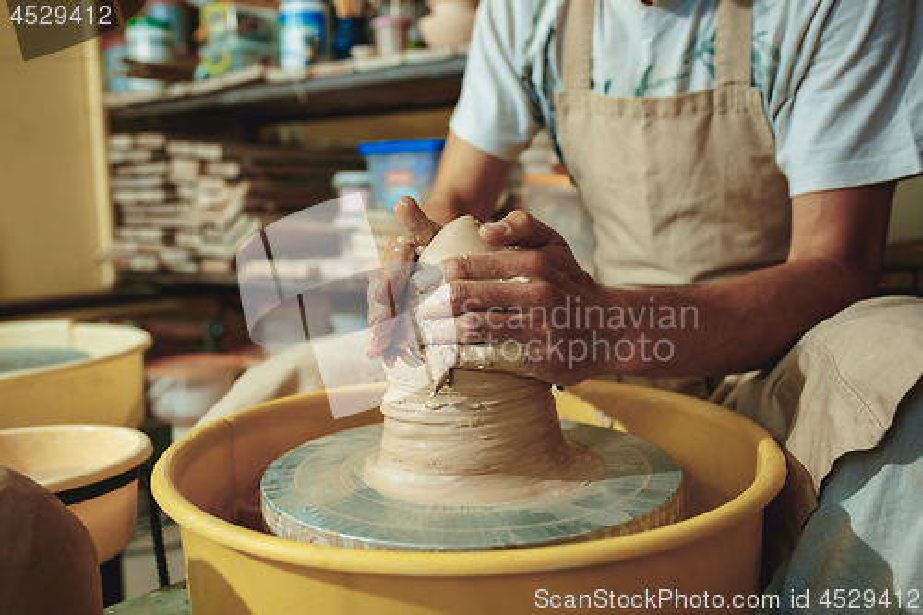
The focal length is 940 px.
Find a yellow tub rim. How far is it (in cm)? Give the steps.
Location: (479, 562)
Endpoints: (179, 523), (778, 490)
Apparent size = sqrt((778 - 179)^2 + (523 - 490)^2) = 600 px
Real size: about 40.5 cm
Distance from the camera = focal length * real size / apparent size = 940 * 40.5 / 600 = 63.5 cm
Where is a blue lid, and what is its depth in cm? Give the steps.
Location: (401, 146)
Endpoints: (359, 148), (443, 143)
Apparent size = sqrt((443 - 359)^2 + (148 - 143)^2) = 84 px
Real size: about 13.4 cm
Distance from the camera = focal length * real size / apparent size = 940 * 13.4 / 84 = 150.0 cm
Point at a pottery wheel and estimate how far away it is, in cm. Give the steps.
Location: (401, 525)
Endpoints: (264, 503), (678, 495)
Apparent size = sqrt((678 - 264)^2 + (503 - 495)^2) = 414 px
Real size: about 32.3 cm
Distance from the camera = focal length * real size / apparent size = 940 * 32.3 / 414 = 73.3 cm
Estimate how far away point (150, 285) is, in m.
1.976
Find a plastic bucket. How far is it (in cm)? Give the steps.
Location: (469, 577)
Endpoints: (181, 527), (779, 488)
Apparent size = sqrt((779 - 181)^2 + (527 - 488)^2) = 599 px
Real size: about 42.8 cm
Distance from the camera = focal length * real size / apparent size = 940 * 42.8 / 599 = 67.2 cm
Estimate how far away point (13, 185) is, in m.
1.835
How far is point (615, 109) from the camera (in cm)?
102.6
